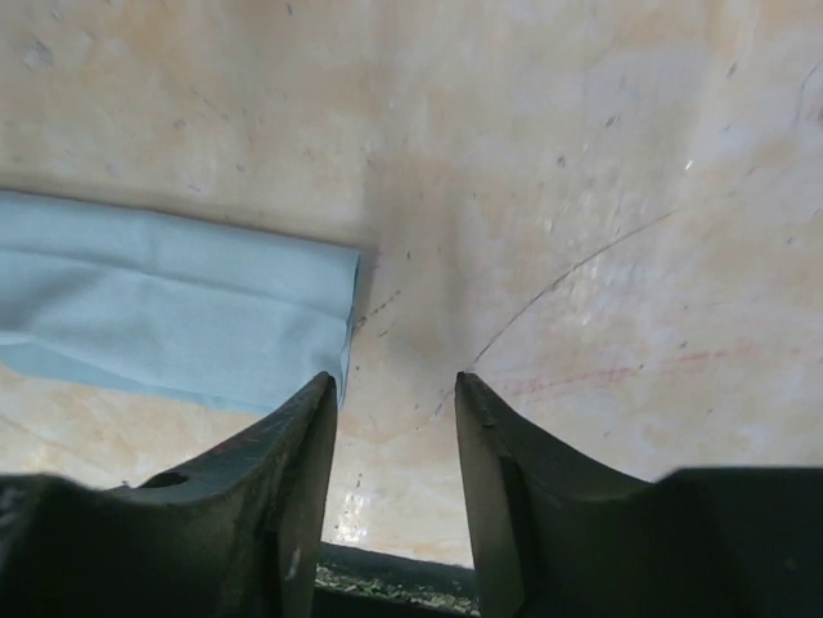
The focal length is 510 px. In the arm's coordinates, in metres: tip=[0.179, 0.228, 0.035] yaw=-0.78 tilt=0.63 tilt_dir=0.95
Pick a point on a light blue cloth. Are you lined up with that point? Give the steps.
Light blue cloth: pixel (135, 301)
Where the gripper would land if it went straight down: (407, 354)
Error right in the picture ≈ -0.095 m
Error up in the picture ≈ 0.015 m
Picture right, in the arm's axes = (cos(yaw), sin(yaw)) = (cos(-0.78), sin(-0.78)) = (0.711, -0.703)
Picture up, in the arm's axes = (-sin(yaw), cos(yaw)) = (0.703, 0.711)
Move = error right * picture right + error up * picture up = -0.095 * (0.711, -0.703) + 0.015 * (0.703, 0.711) = (-0.057, 0.077) m
Goal = tip + move = (0.179, 0.228) + (-0.057, 0.077) = (0.122, 0.305) m
Distance to move = sqrt((-0.057)^2 + 0.077^2) = 0.096 m
Lined up (within 0.02 m)? 0.096 >= 0.02, so no
